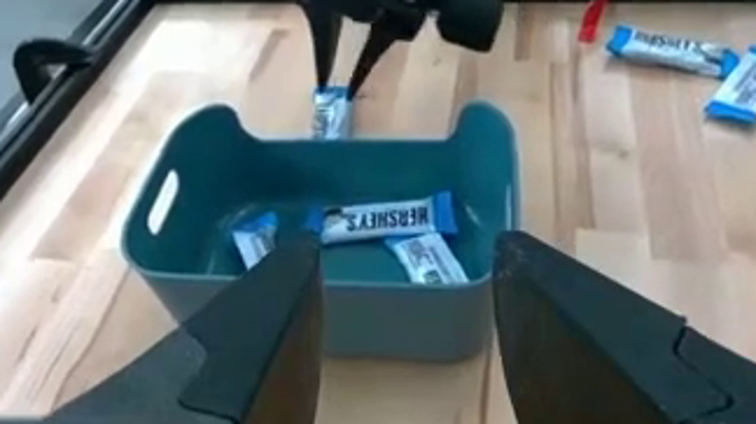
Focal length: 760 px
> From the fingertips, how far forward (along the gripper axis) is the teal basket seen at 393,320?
Roughly 21.7 cm.
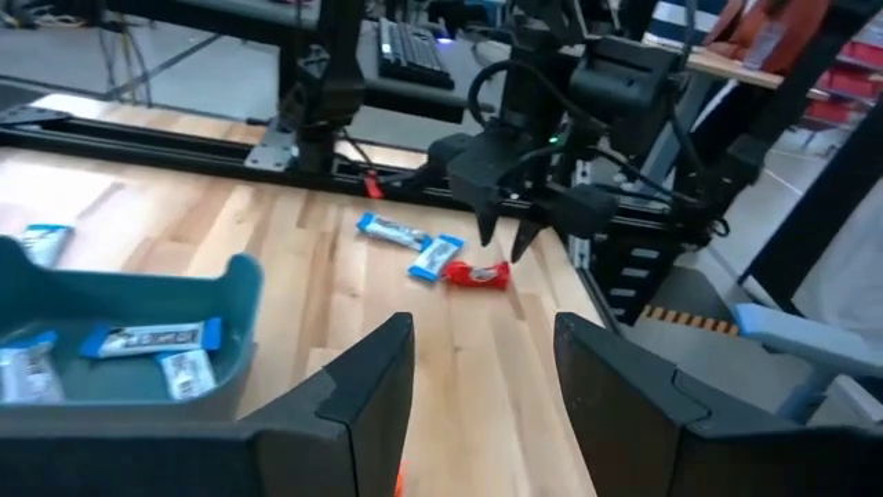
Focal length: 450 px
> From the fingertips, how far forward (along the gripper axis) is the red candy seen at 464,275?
Roughly 36.9 cm.
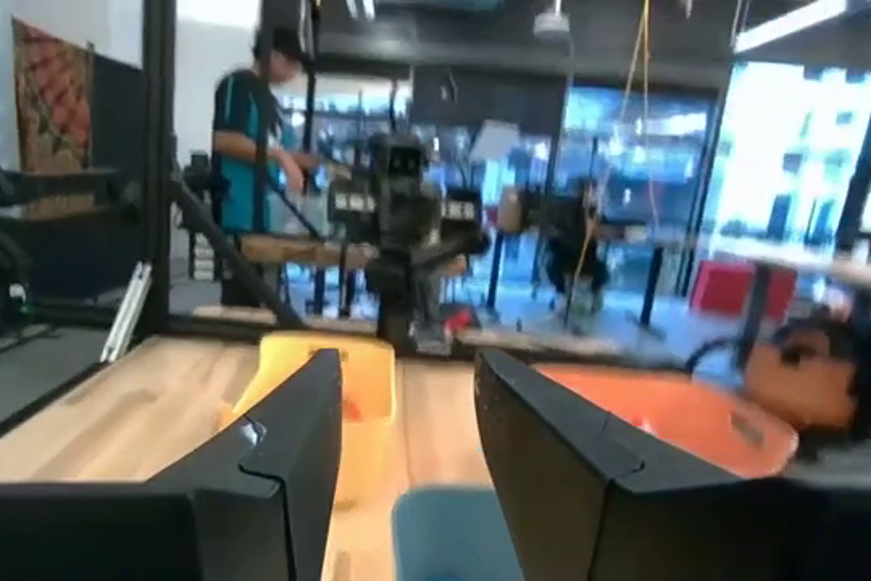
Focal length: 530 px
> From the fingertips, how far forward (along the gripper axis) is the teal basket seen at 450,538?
Roughly 15.0 cm.
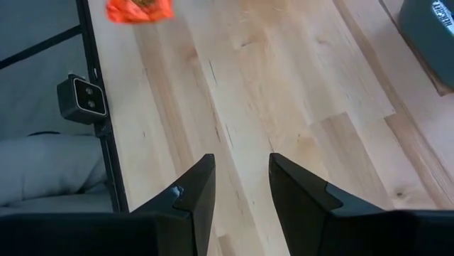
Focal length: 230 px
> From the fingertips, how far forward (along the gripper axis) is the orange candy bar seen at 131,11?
Roughly 17.1 cm.
